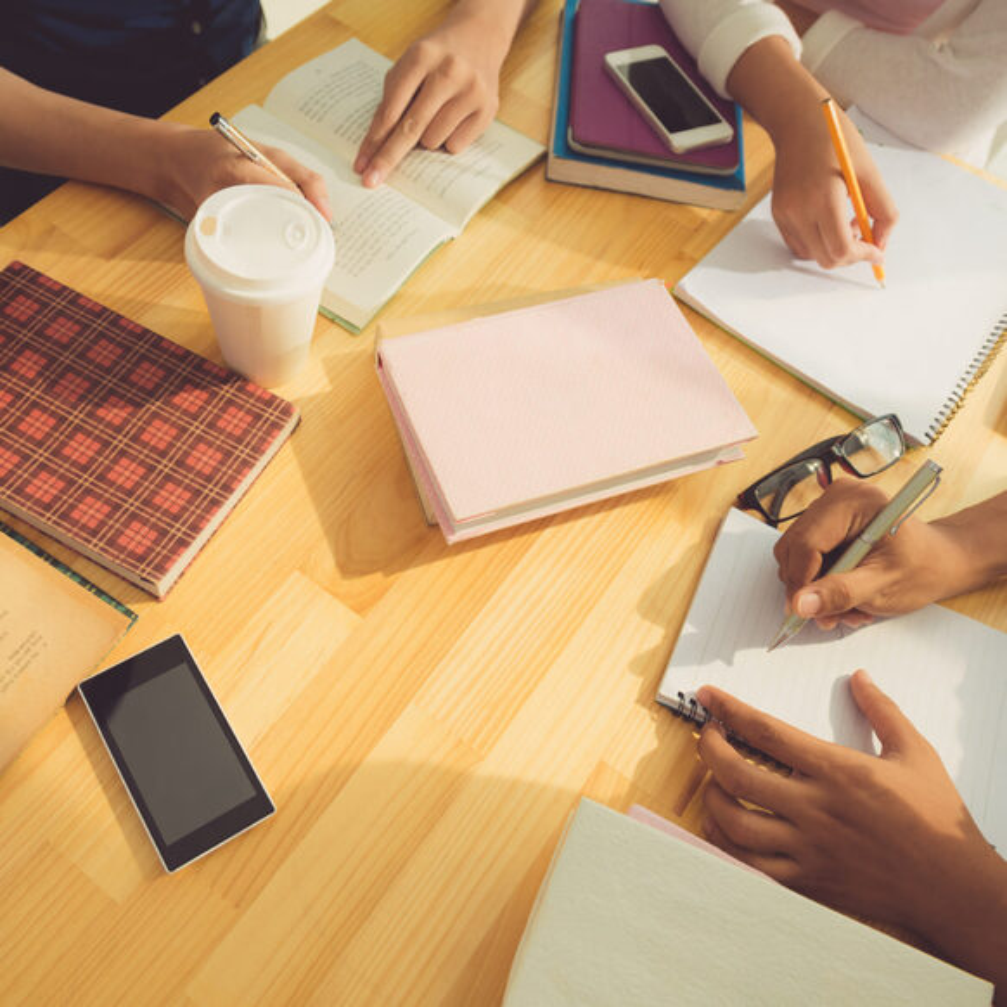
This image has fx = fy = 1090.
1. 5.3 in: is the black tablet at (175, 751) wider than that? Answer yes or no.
no
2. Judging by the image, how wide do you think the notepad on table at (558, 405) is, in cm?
approx. 12.7 cm
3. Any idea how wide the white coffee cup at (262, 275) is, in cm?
approx. 7.4 cm
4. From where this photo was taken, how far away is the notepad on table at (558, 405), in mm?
approx. 686 mm
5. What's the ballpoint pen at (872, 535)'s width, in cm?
approx. 1.2 cm
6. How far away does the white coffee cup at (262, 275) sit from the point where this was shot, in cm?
approx. 60.3 cm
